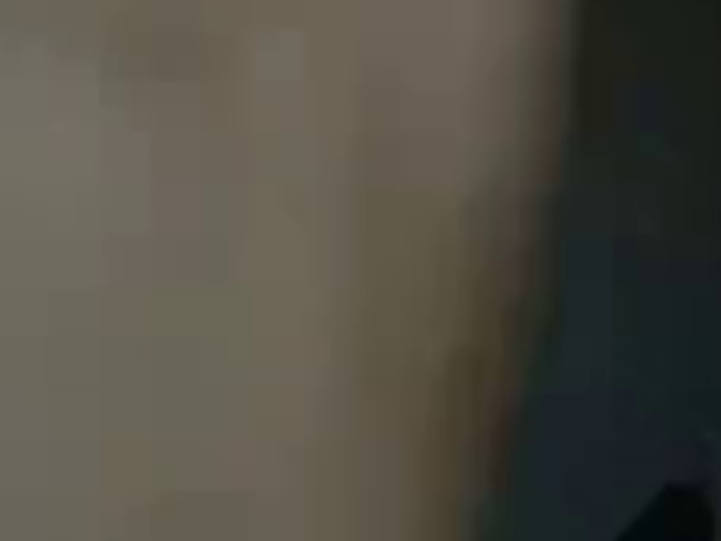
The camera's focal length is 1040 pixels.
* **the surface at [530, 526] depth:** 171mm
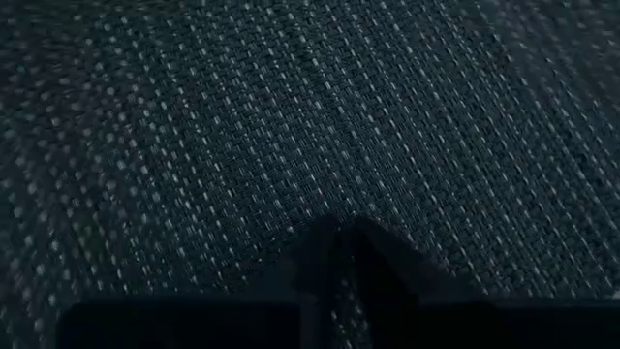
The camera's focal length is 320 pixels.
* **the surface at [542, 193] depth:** 111mm
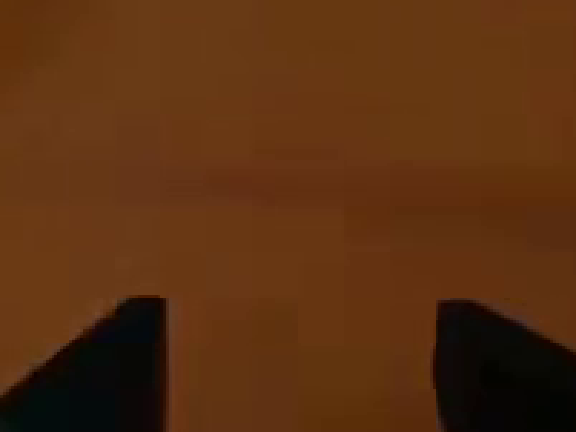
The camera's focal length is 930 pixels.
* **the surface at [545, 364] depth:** 88mm
